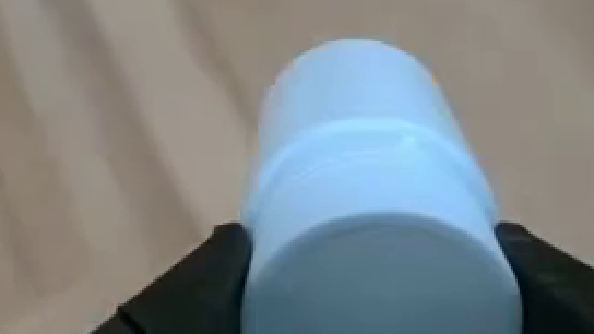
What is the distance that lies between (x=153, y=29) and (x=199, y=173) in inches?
3.32

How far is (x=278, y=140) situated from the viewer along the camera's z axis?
0.369ft

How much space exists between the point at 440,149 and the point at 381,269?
2.5 cm

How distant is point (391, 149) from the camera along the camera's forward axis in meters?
0.097

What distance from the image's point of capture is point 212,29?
1.137ft

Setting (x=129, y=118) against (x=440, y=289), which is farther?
(x=129, y=118)

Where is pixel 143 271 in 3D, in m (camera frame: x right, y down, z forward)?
(-0.065, 0.044, 0.298)

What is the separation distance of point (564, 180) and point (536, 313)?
232mm

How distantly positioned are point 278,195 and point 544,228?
8.76 inches

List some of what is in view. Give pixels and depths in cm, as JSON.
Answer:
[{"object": "pill bottle", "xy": [374, 260], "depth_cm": 8.4}]

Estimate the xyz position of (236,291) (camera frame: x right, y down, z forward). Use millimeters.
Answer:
(-7, 15, 85)

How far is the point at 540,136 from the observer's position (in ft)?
1.011

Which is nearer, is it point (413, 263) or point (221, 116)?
point (413, 263)

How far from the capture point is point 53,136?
12.94 inches

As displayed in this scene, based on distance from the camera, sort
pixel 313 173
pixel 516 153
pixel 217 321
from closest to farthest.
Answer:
pixel 217 321
pixel 313 173
pixel 516 153

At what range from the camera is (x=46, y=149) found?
32.6 cm

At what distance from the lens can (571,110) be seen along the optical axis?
0.312m

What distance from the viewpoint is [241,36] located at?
0.343 m
